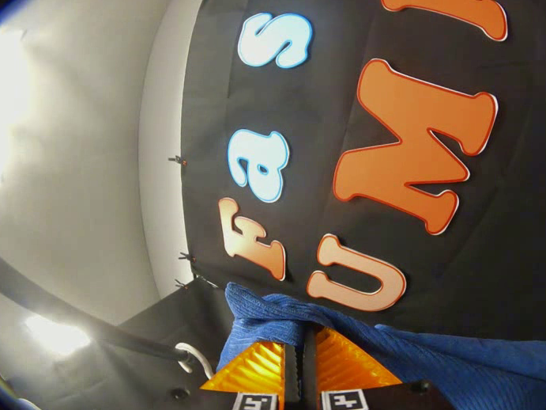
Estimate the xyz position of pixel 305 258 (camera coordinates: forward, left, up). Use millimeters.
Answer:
(780, -101, -192)

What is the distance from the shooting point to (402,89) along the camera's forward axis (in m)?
0.454

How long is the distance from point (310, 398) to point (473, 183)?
58.9cm

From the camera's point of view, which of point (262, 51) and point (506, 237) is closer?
point (506, 237)

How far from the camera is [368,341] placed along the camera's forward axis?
13.0 cm

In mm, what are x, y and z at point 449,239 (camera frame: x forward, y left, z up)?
(517, -438, -96)

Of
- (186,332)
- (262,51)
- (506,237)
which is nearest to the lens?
(506,237)

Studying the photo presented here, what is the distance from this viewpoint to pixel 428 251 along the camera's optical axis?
1.823 feet

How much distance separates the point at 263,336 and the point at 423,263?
2.025ft

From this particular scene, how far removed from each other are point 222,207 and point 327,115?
0.532 meters

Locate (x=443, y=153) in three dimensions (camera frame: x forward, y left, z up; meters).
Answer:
(0.453, -0.370, 0.133)

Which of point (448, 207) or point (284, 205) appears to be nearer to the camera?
point (448, 207)

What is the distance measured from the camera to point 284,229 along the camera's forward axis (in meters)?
0.796

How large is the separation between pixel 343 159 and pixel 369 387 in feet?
1.972

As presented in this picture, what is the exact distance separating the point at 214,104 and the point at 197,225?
1.872 feet

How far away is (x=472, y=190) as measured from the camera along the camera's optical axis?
443 millimetres

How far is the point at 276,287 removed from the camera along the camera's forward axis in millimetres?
889

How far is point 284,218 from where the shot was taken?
2.569 feet

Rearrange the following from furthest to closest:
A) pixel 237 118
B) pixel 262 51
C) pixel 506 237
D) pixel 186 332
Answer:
pixel 186 332, pixel 237 118, pixel 262 51, pixel 506 237

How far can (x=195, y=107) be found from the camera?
0.914 metres

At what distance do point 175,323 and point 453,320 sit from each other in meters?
1.132

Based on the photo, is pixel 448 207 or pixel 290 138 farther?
pixel 290 138

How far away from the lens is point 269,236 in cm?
83.7
